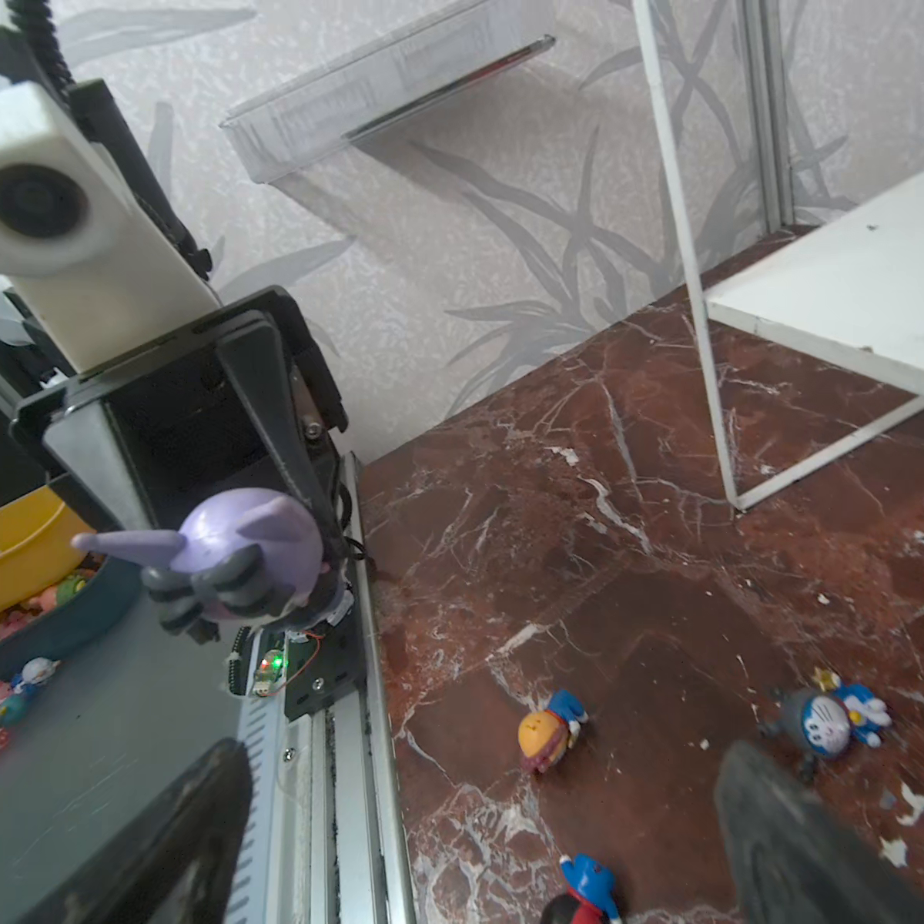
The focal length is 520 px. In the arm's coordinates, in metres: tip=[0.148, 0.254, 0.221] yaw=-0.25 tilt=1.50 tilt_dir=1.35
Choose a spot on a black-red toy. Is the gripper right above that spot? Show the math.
Black-red toy: pixel (581, 888)
Going straight down, the gripper lands: below the image
Gap right in the image ~ -0.025 m
Gap up in the image ~ 0.054 m
Image right, in the arm's axes = (cos(yaw), sin(yaw)) = (cos(-0.25), sin(-0.25)) = (0.969, -0.247)
Image up, in the arm's axes = (-sin(yaw), cos(yaw)) = (0.247, 0.969)
Move = gap right * image right + gap up * image up = -0.025 * (0.969, -0.247) + 0.054 * (0.247, 0.969) = (-0.011, 0.059) m
New position = tip + move = (0.148, 0.254) + (-0.011, 0.059) = (0.137, 0.313) m
Length of the move = sqrt((-0.011)**2 + 0.059**2) = 0.060 m
Lined up (within 0.02 m)? 0.060 >= 0.02, so no
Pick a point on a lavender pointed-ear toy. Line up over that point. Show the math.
Lavender pointed-ear toy: pixel (244, 560)
Going straight down, the gripper lands: below the image
Gap right in the image ~ -0.041 m
Gap up in the image ~ 0.036 m
Image right, in the arm's axes = (cos(yaw), sin(yaw)) = (cos(-0.25), sin(-0.25)) = (0.969, -0.247)
Image up, in the arm's axes = (-sin(yaw), cos(yaw)) = (0.247, 0.969)
Move = gap right * image right + gap up * image up = -0.041 * (0.969, -0.247) + 0.036 * (0.247, 0.969) = (-0.031, 0.045) m
New position = tip + move = (0.148, 0.254) + (-0.031, 0.045) = (0.117, 0.299) m
Length of the move = sqrt((-0.031)**2 + 0.045**2) = 0.055 m
Lined up before the move (within 0.02 m)? 0.055 >= 0.02, so no
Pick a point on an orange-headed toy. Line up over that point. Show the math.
Orange-headed toy: pixel (544, 732)
Going straight down, the gripper lands: below the image
Gap right in the image ~ -0.033 m
Gap up in the image ~ 0.126 m
Image right, in the arm's axes = (cos(yaw), sin(yaw)) = (cos(-0.25), sin(-0.25)) = (0.969, -0.247)
Image up, in the arm's axes = (-sin(yaw), cos(yaw)) = (0.247, 0.969)
Move = gap right * image right + gap up * image up = -0.033 * (0.969, -0.247) + 0.126 * (0.247, 0.969) = (-0.001, 0.130) m
New position = tip + move = (0.148, 0.254) + (-0.001, 0.130) = (0.147, 0.384) m
Length of the move = sqrt((-0.001)**2 + 0.130**2) = 0.130 m
Lined up before the move (within 0.02 m)? 0.130 >= 0.02, so no
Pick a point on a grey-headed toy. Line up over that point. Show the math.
Grey-headed toy: pixel (825, 721)
Going straight down, the gripper lands: below the image
Gap right in the image ~ 0.105 m
Gap up in the image ~ 0.095 m
Image right, in the arm's axes = (cos(yaw), sin(yaw)) = (cos(-0.25), sin(-0.25)) = (0.969, -0.247)
Image up, in the arm's axes = (-sin(yaw), cos(yaw)) = (0.247, 0.969)
Move = gap right * image right + gap up * image up = 0.105 * (0.969, -0.247) + 0.095 * (0.247, 0.969) = (0.125, 0.066) m
New position = tip + move = (0.148, 0.254) + (0.125, 0.066) = (0.273, 0.320) m
Length of the move = sqrt(0.125**2 + 0.066**2) = 0.141 m
Lined up before the move (within 0.02 m)? 0.141 >= 0.02, so no
